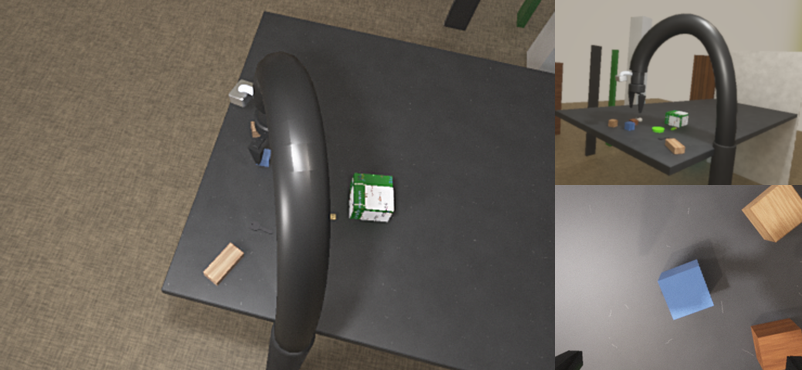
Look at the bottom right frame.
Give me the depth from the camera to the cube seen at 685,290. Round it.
19 cm
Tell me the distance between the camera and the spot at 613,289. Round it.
22 cm
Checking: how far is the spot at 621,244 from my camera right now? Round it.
21 cm
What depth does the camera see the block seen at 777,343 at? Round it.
20 cm
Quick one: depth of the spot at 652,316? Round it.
22 cm
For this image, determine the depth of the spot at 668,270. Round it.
21 cm
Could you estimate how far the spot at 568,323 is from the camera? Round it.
22 cm
